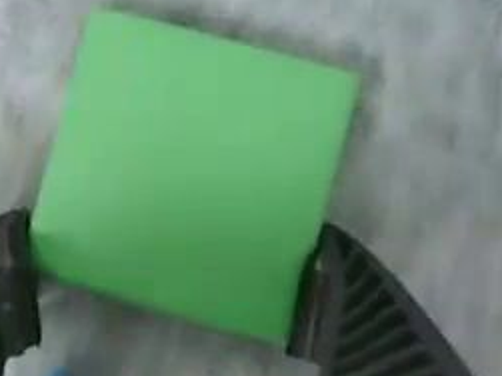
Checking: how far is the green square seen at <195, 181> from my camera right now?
11.4 centimeters

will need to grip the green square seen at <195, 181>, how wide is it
3.5 centimeters

